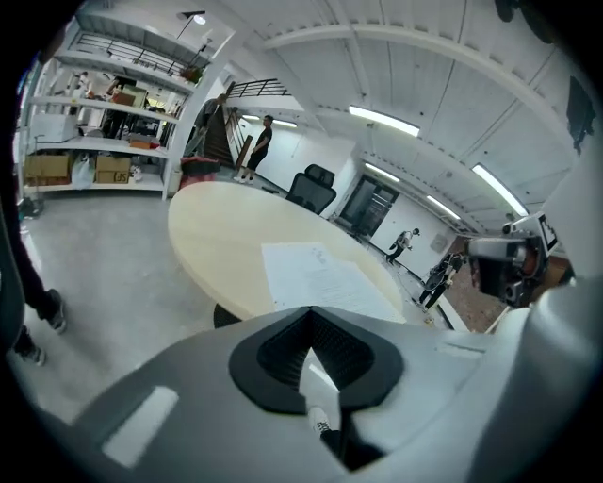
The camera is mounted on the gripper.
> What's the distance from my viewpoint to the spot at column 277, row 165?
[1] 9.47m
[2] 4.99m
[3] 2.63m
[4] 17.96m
[2] 4.99m
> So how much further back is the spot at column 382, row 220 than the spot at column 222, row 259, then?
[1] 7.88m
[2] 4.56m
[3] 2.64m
[2] 4.56m
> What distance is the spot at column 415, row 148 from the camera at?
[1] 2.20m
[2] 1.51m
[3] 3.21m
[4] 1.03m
[1] 2.20m
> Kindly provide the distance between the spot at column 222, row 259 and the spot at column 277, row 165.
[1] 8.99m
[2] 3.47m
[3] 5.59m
[3] 5.59m
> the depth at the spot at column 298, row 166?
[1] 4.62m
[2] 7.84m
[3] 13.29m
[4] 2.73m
[1] 4.62m
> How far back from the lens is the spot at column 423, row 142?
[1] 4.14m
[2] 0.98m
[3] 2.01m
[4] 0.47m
[3] 2.01m
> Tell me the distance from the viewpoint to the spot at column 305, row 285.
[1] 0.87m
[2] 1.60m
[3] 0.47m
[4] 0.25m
[4] 0.25m
